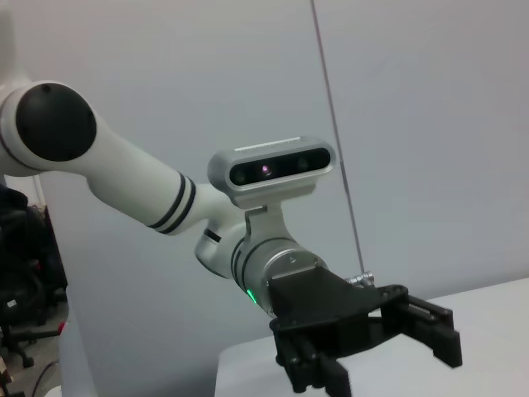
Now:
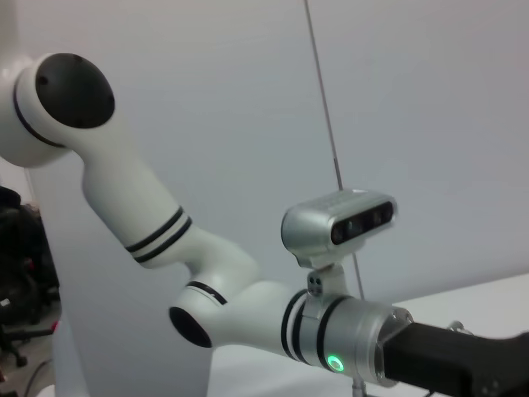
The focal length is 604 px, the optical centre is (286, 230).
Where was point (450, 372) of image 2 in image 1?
moved
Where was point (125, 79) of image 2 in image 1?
[132, 82]
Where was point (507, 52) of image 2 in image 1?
[512, 53]
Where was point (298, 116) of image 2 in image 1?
[304, 118]
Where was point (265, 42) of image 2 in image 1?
[271, 44]
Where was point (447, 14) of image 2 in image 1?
[452, 16]
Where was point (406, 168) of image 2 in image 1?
[411, 169]
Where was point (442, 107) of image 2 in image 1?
[447, 108]
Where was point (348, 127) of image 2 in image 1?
[353, 129]
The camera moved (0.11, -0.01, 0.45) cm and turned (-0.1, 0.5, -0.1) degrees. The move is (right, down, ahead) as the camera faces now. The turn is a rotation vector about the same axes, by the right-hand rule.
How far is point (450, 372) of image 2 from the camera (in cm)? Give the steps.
Same point in image 1: it moved, so can't triangulate
Estimated depth ~ 45.3 cm
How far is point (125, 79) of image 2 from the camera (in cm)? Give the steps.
Same point in image 1: (132, 82)
Lens distortion: small
Corrected for the turn = (132, 82) rotated by (0.1, -0.5, 0.1) degrees = (127, 80)
Parallax in x = 127 - 125 = 2 px, too small to triangulate
Estimated depth ~ 85.2 cm
